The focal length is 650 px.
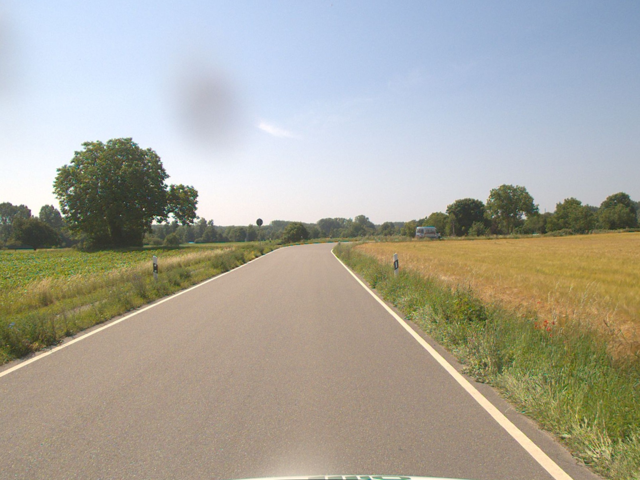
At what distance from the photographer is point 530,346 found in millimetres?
7483

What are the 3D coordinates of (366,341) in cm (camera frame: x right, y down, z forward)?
(69, 146, 974)

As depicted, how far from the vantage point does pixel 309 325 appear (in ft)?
37.5

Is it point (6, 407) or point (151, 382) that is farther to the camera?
point (151, 382)

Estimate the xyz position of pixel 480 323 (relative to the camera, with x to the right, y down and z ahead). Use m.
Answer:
(2.25, 1.12, 9.03)

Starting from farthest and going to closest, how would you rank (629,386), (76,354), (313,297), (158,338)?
(313,297), (158,338), (76,354), (629,386)

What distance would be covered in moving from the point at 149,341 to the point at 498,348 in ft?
17.3

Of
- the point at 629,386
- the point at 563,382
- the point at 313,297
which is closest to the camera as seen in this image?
the point at 629,386

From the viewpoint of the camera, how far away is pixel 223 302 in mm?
15622

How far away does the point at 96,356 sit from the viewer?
8901 millimetres

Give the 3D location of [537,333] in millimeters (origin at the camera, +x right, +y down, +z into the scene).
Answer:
(2802, 1150, 8318)

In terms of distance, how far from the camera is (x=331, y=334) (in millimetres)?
10434

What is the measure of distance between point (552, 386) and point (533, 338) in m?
2.04

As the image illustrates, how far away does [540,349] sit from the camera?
755cm

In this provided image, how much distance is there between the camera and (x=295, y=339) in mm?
9784

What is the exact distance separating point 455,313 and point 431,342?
58cm

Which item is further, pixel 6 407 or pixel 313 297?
pixel 313 297

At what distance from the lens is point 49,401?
21.1 ft

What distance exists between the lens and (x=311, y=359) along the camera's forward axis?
8151 mm

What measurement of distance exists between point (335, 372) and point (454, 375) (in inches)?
53.2

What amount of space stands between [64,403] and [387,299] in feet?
35.0

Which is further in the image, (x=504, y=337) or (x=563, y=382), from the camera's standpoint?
(x=504, y=337)

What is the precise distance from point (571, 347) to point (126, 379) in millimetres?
4860
